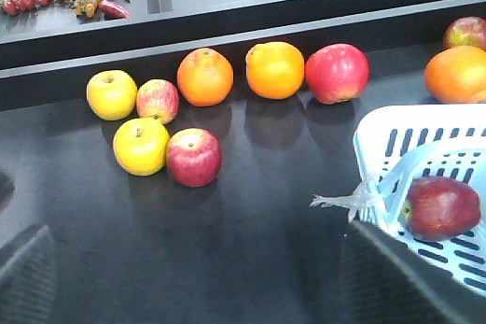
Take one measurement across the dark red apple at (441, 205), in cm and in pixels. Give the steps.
Physical size ~ 7.1 cm
Endpoints: (441, 176), (441, 240)
Size in pixels = 240 - 176 = 64 px
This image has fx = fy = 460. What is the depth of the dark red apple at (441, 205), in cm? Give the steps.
Depth = focal length * physical size / size in pixels = 460 * 7.1 / 64 = 51.0 cm
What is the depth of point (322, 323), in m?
0.497
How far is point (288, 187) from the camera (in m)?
0.631
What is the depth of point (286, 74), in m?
0.707
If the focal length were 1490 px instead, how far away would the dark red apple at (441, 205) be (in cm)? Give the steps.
Depth = focal length * physical size / size in pixels = 1490 * 7.1 / 64 = 165.3 cm
